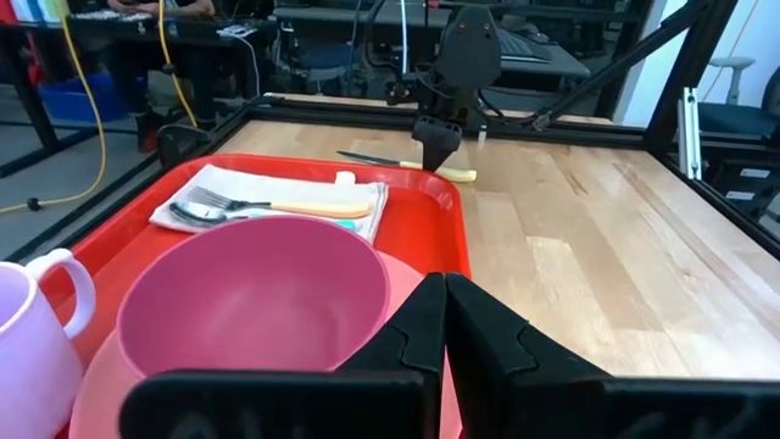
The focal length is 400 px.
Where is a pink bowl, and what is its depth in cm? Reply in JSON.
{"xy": [261, 298], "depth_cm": 29.3}
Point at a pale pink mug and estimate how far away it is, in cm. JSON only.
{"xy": [42, 370], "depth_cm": 21.2}
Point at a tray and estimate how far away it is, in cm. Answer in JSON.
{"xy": [421, 237], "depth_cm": 43.5}
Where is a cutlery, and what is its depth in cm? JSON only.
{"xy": [350, 211], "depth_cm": 44.5}
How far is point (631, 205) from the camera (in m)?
0.528
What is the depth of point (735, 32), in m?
2.340
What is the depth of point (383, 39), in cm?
98.4
